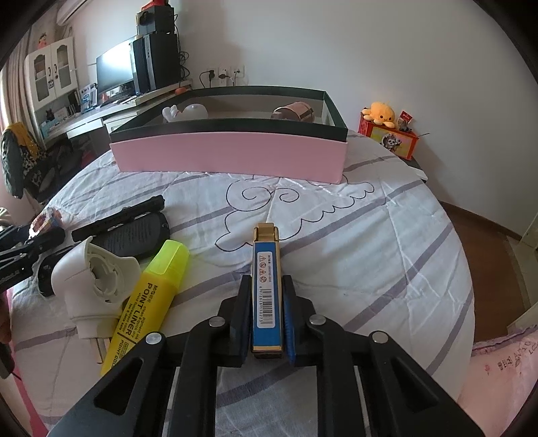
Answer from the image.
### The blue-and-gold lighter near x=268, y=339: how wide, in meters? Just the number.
0.014

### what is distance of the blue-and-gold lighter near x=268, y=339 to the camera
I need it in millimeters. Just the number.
81

